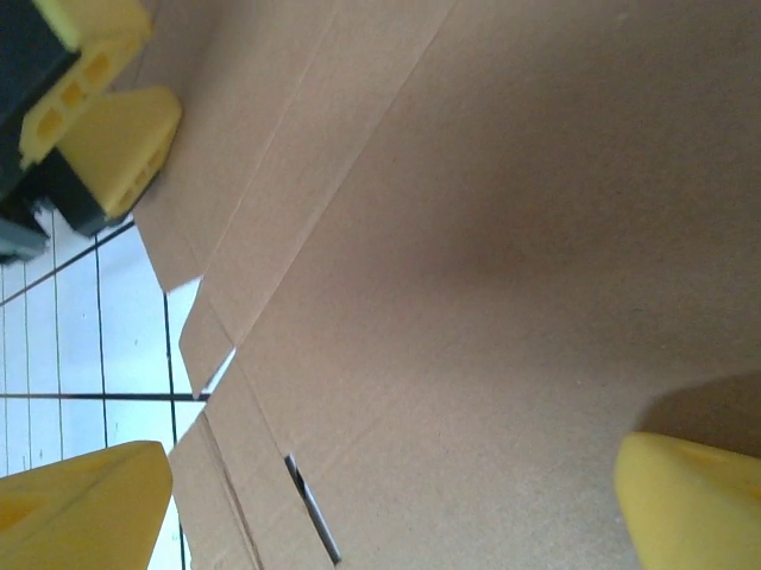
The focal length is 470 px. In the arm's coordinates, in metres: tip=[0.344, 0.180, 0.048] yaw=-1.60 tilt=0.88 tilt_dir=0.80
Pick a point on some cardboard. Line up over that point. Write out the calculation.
Cardboard: at (466, 220)
Where the gripper would land: (483, 432)
Offset right in the picture ≈ -0.001 m
Offset up in the picture ≈ 0.054 m
Picture right, in the arm's axes = (cos(yaw), sin(yaw)) = (cos(-1.60), sin(-1.60)) = (-0.029, -1.000)
Picture up, in the arm's axes = (-sin(yaw), cos(yaw)) = (1.000, -0.029)
Move = offset right * picture right + offset up * picture up = -0.001 * (-0.029, -1.000) + 0.054 * (1.000, -0.029) = (0.054, -0.001) m
Goal = tip + move = (0.344, 0.180) + (0.054, -0.001) = (0.398, 0.179) m
Distance to move = sqrt(0.054^2 + (-0.001)^2) = 0.054 m
Lined up to begin with (within 0.02 m)? 0.054 >= 0.02, so no
